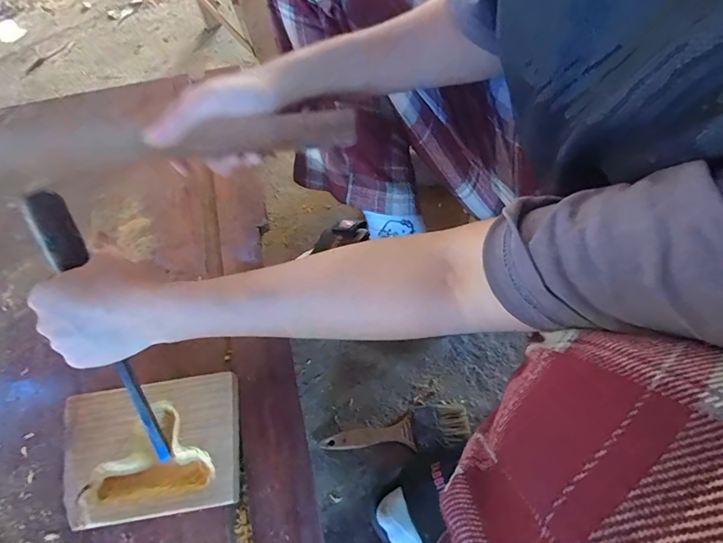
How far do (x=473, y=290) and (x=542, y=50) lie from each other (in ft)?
0.50

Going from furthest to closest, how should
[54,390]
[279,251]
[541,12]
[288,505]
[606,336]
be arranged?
[279,251] → [54,390] → [288,505] → [541,12] → [606,336]

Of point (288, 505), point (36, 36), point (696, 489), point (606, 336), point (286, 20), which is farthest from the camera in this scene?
point (36, 36)

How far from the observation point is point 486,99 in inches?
16.44

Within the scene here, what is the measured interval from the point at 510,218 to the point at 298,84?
0.21 metres

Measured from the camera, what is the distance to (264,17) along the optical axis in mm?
712

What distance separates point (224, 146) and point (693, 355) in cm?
32.7

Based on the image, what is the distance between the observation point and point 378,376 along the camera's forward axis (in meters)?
0.58

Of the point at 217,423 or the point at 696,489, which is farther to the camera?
the point at 217,423

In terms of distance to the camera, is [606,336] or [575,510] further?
[606,336]

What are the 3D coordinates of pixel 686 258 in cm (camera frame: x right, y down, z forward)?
(11.3, -0.4, 14.6)

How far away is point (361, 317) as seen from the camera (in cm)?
28.0

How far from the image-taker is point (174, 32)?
3.150ft

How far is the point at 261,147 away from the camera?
0.36 metres

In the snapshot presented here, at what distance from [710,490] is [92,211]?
0.56 metres

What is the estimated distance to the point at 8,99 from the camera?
0.87 metres

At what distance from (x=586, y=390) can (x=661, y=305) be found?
0.05 metres

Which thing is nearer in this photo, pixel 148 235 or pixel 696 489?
pixel 696 489

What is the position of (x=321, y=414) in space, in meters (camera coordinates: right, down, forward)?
(-0.053, 0.188, 0.548)

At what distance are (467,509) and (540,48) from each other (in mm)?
257

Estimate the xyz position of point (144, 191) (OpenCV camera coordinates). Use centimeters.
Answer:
(-26.0, -9.6, 50.2)

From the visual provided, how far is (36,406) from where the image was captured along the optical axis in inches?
15.16

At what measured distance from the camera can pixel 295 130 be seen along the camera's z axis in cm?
35.2
